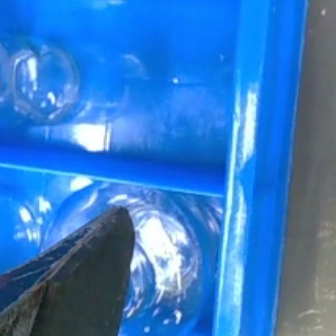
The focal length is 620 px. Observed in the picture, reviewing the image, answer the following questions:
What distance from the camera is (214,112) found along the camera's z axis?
0.984 feet

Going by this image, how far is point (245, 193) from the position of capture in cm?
21.7

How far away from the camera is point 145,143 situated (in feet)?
1.034

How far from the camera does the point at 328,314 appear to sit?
0.949ft

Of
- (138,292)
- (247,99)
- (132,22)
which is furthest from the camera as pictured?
(132,22)

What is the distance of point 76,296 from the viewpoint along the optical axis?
0.108 metres

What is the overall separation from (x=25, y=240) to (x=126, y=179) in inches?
4.34

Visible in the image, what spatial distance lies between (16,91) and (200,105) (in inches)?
3.31

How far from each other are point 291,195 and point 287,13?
91 mm

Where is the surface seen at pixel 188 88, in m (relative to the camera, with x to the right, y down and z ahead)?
(0.011, -0.039, 0.304)

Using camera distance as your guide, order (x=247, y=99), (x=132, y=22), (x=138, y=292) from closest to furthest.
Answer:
(x=247, y=99) < (x=138, y=292) < (x=132, y=22)

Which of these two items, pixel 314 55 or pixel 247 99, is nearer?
pixel 247 99

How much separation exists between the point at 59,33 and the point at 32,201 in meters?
0.090

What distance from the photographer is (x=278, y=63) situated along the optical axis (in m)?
0.233

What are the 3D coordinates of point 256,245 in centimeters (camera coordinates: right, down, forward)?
(3.4, 3.0, 23.4)

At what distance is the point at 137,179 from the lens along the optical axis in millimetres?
262

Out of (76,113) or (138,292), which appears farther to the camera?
(76,113)

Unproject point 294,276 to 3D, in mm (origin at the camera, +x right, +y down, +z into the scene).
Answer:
(61, 53, 294)

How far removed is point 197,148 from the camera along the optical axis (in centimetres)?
30.5

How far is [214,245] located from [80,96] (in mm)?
107

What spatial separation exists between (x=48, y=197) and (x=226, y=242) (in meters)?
0.148

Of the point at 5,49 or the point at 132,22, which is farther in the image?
the point at 132,22

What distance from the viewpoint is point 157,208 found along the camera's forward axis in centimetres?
27.7
